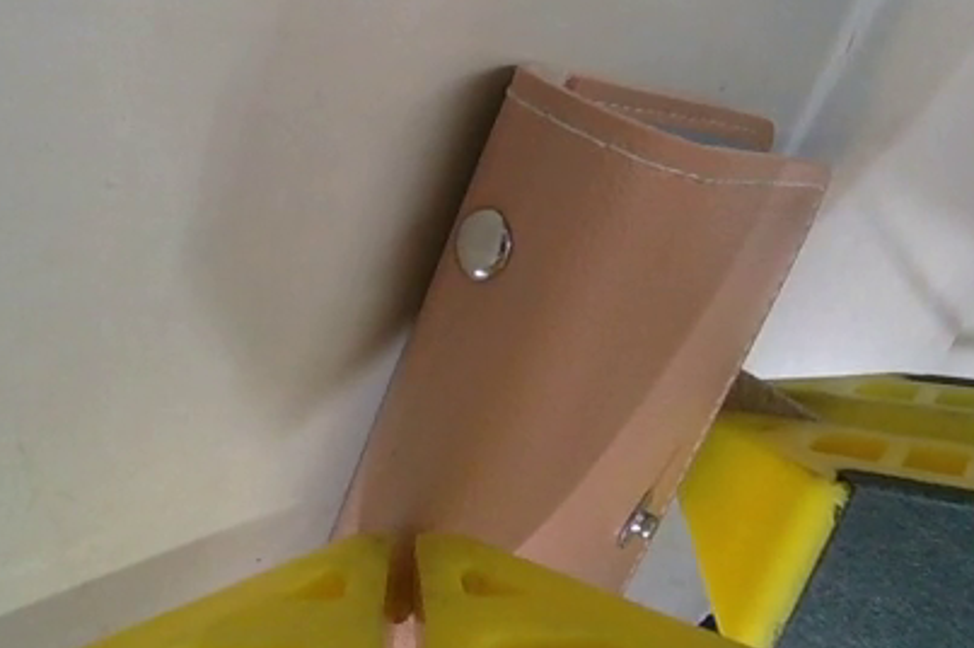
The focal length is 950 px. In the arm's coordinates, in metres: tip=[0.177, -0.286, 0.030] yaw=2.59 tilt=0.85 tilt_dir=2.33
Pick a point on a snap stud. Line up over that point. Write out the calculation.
Snap stud: pixel (484, 243)
Spot straight below the gripper: (300, 499)
Gap right in the picture ~ 0.019 m
Gap up in the picture ~ 0.027 m
Picture right, in the arm's axes = (cos(yaw), sin(yaw)) = (cos(2.59), sin(2.59)) = (-0.852, 0.524)
Picture up, in the arm's axes = (-sin(yaw), cos(yaw)) = (-0.524, -0.852)
Move = gap right * picture right + gap up * picture up = 0.019 * (-0.852, 0.524) + 0.027 * (-0.524, -0.852) = (-0.030, -0.013) m
Target = tip + move = (0.177, -0.286) + (-0.030, -0.013) = (0.147, -0.299) m
Distance to move = sqrt((-0.030)**2 + (-0.013)**2) = 0.033 m
Lined up already (within 0.02 m)? 0.033 >= 0.02, so no
